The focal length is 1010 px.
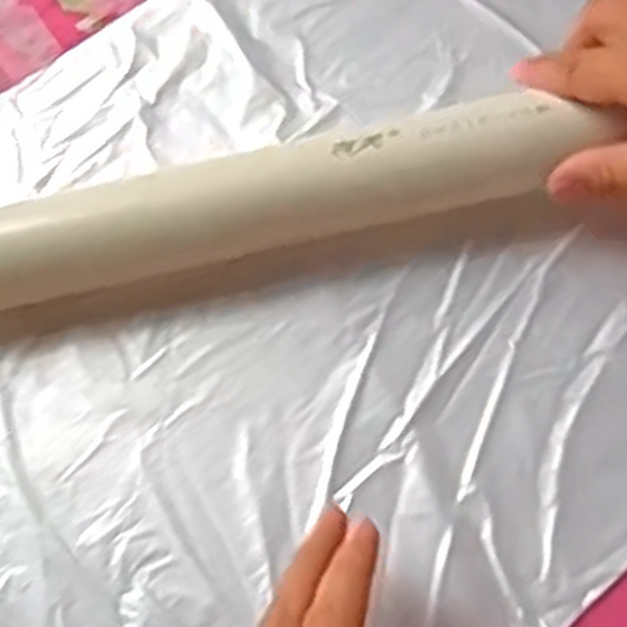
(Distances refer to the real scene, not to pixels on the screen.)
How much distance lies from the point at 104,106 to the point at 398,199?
13.7cm

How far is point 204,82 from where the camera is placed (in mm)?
430

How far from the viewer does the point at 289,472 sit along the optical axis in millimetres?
386

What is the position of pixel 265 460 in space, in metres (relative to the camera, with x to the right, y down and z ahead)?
(-0.017, 0.053, 0.389)

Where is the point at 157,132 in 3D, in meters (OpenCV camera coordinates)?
(-0.065, -0.076, 0.424)

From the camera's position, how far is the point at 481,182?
0.378 meters

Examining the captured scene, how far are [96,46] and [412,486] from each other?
0.227m

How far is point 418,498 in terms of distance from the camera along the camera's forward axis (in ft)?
1.247

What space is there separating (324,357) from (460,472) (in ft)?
0.218

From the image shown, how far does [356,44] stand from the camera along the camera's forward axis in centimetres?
42.9

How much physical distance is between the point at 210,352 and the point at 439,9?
17.6 cm

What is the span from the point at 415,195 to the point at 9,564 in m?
0.197

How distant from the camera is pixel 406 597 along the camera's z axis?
37.2 centimetres

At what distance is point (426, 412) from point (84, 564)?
133mm

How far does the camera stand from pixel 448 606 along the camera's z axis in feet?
1.213

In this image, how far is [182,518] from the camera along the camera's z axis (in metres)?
0.387

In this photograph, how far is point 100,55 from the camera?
1.421 feet

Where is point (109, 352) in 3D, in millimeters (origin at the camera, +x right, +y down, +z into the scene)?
(-77, 13, 402)
